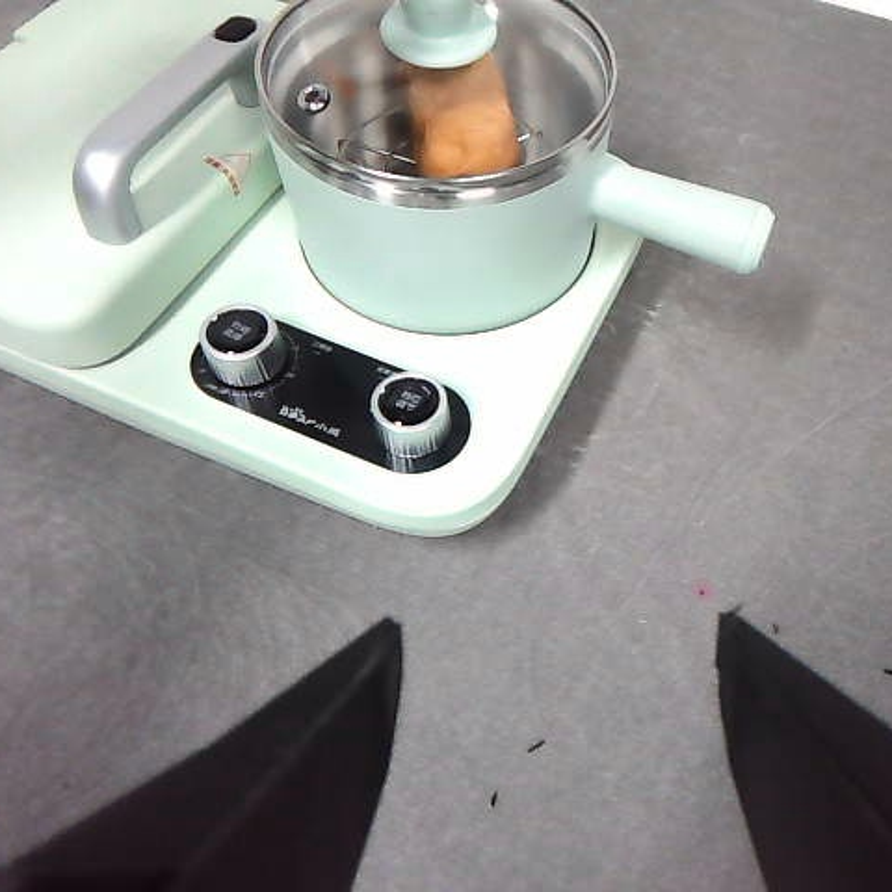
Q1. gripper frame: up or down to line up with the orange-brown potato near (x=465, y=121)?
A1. up

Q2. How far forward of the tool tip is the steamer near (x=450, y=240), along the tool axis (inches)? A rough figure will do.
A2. 10 inches

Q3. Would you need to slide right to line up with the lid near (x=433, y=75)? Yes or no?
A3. no

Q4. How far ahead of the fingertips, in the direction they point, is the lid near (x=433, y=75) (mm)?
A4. 286 millimetres

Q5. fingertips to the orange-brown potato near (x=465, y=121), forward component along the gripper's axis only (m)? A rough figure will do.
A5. 0.29 metres

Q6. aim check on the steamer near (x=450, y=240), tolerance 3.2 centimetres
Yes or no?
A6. no

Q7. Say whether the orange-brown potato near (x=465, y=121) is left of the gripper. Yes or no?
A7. yes

